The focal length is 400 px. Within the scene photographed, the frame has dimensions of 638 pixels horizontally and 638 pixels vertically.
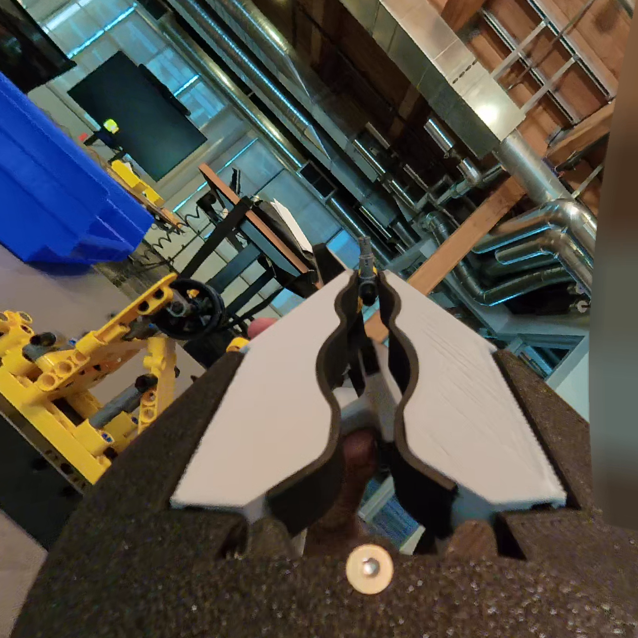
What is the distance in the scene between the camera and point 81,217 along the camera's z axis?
1.349 feet

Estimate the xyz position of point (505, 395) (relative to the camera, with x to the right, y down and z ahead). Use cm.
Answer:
(4.0, 1.6, 7.9)

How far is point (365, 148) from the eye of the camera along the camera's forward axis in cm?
453.3

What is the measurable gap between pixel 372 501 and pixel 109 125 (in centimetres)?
502.6

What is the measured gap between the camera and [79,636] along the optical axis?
0.177 feet

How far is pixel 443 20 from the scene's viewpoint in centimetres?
240.7

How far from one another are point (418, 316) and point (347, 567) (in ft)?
0.22

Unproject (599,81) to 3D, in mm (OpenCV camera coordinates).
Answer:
(1853, -1562, 2370)

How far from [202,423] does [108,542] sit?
2.3 cm

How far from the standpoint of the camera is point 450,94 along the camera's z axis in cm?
245.3

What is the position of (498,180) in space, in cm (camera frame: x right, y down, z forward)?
(156.4, -118.5, 322.8)

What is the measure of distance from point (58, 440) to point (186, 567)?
6.36 inches

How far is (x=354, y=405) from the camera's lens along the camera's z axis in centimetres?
17.6

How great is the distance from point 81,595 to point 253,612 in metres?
0.03

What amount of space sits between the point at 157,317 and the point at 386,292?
5.00 inches

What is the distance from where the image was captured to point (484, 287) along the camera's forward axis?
4.08m

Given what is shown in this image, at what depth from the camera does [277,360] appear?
0.10m

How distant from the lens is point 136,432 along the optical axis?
0.23m
